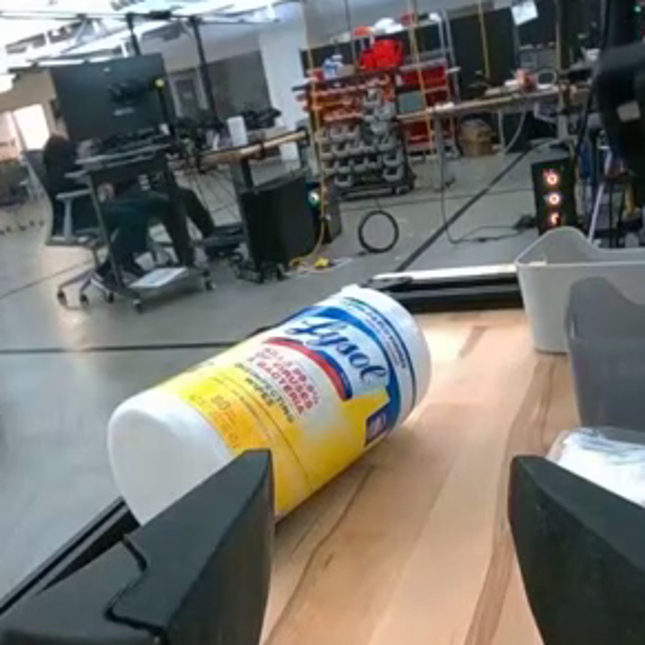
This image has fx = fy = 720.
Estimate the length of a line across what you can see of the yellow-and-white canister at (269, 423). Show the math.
Real size ≈ 23.4 cm
Edges: (122, 499), (426, 344)
Size in the image = sqrt((426 - 122)^2 + (499 - 344)^2) = 341 px
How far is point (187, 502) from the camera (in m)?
0.087
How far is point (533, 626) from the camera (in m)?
0.359
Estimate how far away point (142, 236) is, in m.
4.388
